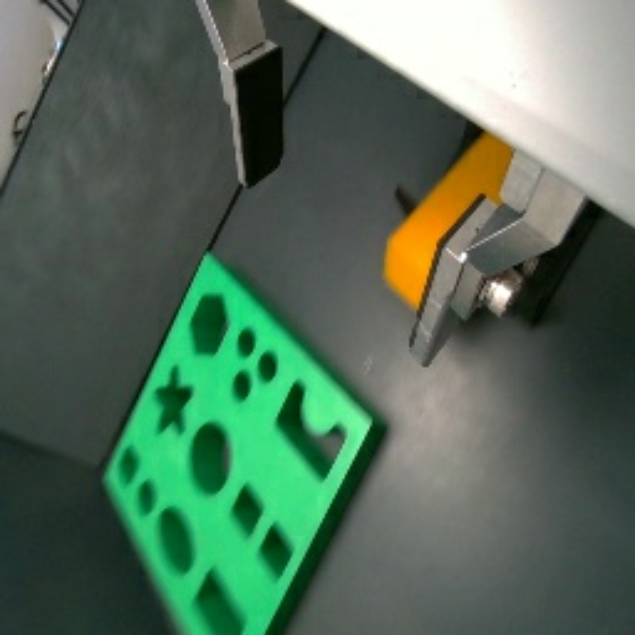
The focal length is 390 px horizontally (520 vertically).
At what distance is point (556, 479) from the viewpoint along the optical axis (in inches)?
11.56

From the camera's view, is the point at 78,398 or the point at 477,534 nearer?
the point at 477,534

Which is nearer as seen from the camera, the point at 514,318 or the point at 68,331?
the point at 514,318

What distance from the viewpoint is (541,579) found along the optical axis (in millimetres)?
289

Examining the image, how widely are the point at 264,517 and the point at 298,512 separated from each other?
3.6 cm

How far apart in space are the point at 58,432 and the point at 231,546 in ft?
0.958

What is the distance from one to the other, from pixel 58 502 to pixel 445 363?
0.460 metres

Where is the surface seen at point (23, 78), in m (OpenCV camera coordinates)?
(-0.572, -0.363, 0.769)

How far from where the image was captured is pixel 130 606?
1.392 ft

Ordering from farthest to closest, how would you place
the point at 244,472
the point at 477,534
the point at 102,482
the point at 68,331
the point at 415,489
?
the point at 102,482 → the point at 68,331 → the point at 244,472 → the point at 415,489 → the point at 477,534

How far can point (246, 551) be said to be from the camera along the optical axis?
0.348 metres

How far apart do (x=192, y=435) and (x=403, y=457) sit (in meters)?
0.209

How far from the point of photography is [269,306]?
1.369 ft

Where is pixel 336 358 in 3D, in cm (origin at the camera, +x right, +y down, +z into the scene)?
(2.6, 2.9, 39.0)

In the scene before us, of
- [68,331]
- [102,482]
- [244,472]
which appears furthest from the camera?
[102,482]

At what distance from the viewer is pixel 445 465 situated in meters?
0.331

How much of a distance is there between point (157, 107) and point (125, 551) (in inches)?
15.37

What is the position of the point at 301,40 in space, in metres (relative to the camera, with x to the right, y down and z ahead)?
(-0.010, -0.242, 0.446)

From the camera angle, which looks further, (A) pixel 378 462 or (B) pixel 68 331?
(B) pixel 68 331

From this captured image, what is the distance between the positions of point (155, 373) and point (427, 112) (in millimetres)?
354

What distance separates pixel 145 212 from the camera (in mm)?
456

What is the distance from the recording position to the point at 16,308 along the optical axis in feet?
1.473

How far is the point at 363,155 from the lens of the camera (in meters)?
0.409
